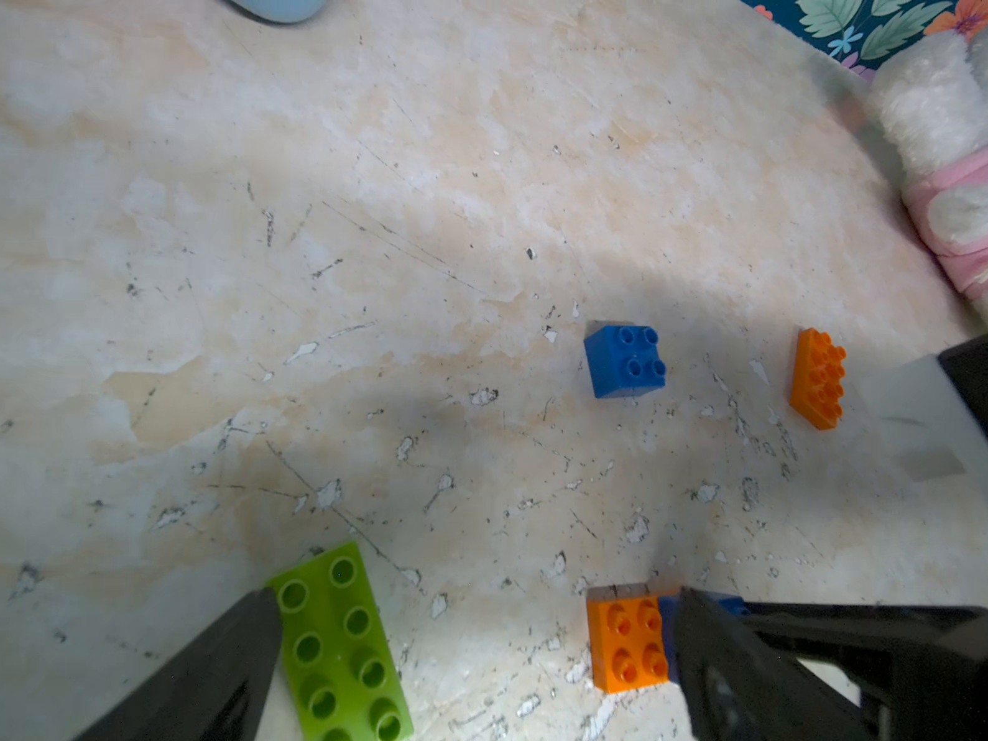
For the TCP to aim directly at the blue brick seen at (621, 348), the required in-plane correction is 7.1 cm to the right and 0.4 cm up.
Along the camera's viewing axis, the blue brick seen at (621, 348) is 21.2 cm out.
In the end effector frame, the vertical misalignment between the approach axis and the green brick seen at (343, 679) is 5.7 cm down.
